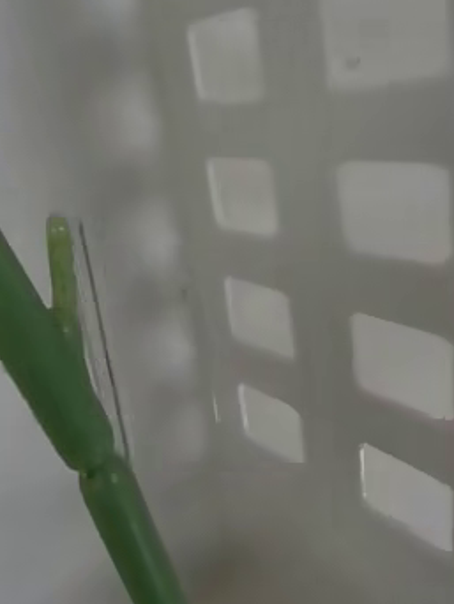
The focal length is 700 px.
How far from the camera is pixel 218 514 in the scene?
0.18 meters

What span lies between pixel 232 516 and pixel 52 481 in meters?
0.05

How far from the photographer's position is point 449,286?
109 mm

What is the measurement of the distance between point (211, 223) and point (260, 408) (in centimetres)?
4.3

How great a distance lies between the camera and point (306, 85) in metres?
0.12

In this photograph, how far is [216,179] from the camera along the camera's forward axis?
0.14m

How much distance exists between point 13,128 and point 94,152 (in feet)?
0.06

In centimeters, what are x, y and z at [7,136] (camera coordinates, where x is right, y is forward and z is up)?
(-4.3, 13.6, 3.2)

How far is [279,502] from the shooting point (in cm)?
16.2

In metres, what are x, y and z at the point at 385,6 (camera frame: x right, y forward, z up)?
(0.023, 0.104, 0.042)

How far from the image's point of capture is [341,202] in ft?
0.40

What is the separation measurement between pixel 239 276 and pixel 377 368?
0.125ft

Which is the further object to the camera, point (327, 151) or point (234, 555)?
point (234, 555)

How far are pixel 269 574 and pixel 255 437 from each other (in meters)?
0.03

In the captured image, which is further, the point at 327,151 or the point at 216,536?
the point at 216,536

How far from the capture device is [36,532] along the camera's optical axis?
154mm

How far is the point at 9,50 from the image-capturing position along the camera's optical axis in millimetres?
133

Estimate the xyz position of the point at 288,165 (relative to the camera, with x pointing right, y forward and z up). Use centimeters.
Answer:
(1.1, 12.8, 2.4)

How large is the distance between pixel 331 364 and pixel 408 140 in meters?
0.05

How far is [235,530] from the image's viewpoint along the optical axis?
0.571 ft
